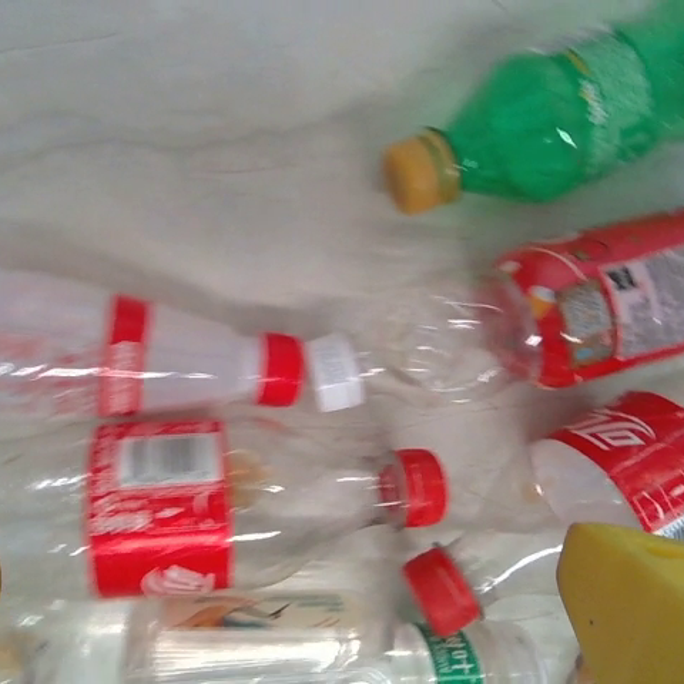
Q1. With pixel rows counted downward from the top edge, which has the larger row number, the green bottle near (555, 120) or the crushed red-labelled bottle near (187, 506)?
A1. the crushed red-labelled bottle

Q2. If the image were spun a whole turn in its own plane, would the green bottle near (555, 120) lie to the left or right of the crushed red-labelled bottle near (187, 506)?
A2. right

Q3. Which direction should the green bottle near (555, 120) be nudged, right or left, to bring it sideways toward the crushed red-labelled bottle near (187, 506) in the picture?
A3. left

